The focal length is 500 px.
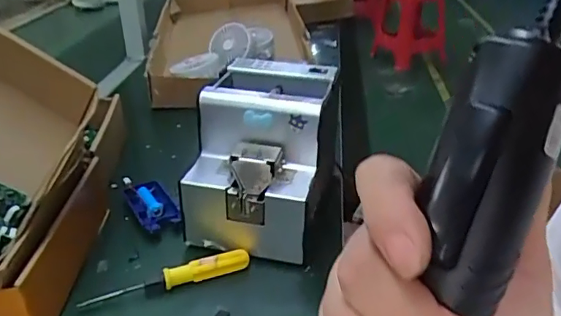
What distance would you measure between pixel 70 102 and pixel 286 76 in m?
0.23

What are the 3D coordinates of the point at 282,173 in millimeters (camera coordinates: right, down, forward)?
(2, 15, 479)

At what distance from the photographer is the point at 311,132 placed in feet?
1.57

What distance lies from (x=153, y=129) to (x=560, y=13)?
0.63 m

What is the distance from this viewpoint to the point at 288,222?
1.526 feet

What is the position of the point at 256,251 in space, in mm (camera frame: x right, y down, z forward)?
(-24, 92, 494)

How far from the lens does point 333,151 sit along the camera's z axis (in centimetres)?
61.5

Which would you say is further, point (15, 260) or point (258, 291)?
point (258, 291)

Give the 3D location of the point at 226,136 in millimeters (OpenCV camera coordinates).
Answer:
(-54, -22, 504)

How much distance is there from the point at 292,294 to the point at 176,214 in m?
0.16

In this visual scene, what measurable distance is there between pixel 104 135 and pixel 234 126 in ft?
0.90

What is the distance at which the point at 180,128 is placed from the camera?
30.14 inches

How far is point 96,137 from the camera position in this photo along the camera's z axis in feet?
2.27

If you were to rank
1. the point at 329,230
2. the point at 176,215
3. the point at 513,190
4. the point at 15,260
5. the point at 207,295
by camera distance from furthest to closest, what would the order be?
the point at 329,230
the point at 176,215
the point at 207,295
the point at 15,260
the point at 513,190

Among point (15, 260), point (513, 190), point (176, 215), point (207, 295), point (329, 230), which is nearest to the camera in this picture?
point (513, 190)

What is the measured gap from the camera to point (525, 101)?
0.537 feet

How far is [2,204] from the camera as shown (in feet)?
1.33

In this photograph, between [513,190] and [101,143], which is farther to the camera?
[101,143]

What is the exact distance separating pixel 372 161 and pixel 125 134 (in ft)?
1.87

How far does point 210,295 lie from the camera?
46.1 cm

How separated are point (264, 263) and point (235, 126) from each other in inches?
5.43

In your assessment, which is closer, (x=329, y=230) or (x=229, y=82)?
(x=229, y=82)

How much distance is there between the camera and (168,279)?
18.10 inches
